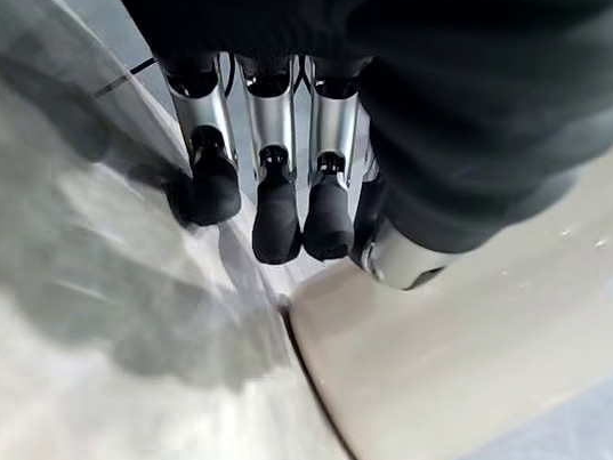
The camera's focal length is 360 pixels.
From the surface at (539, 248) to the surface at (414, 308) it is 1.9 in.
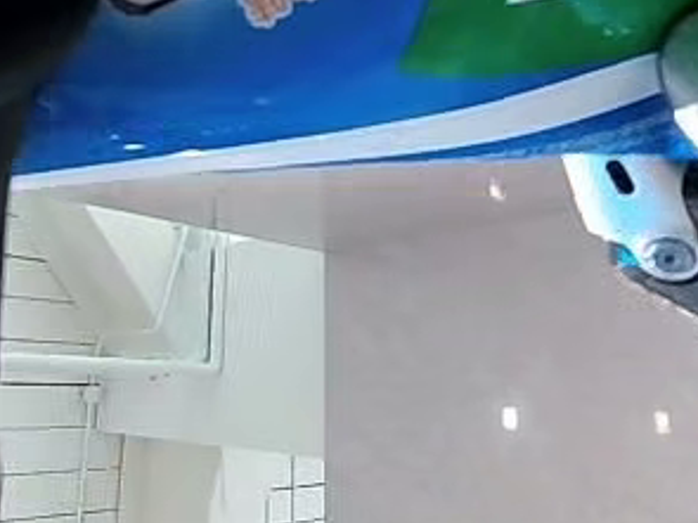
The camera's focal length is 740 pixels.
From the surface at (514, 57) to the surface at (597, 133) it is 1.2 in.
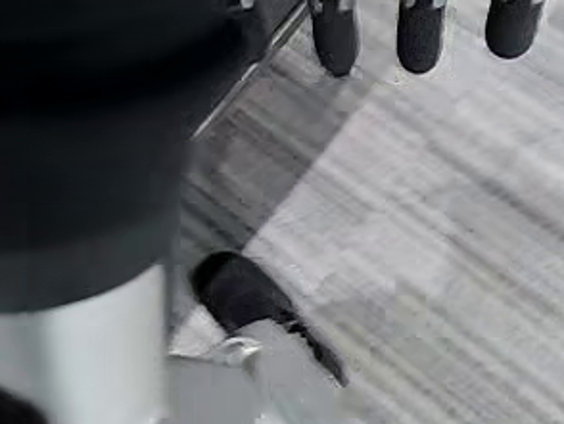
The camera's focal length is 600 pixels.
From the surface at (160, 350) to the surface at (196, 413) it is 4.6 in.
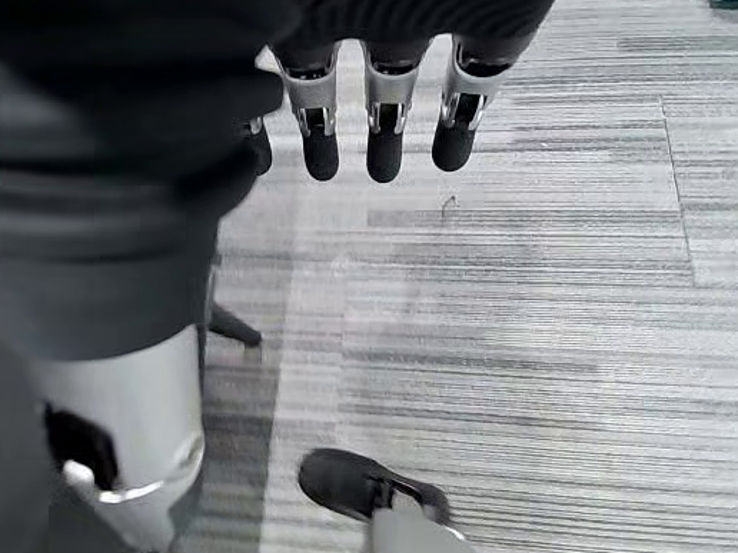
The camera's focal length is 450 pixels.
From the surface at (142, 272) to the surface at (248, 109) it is 1.1 in.
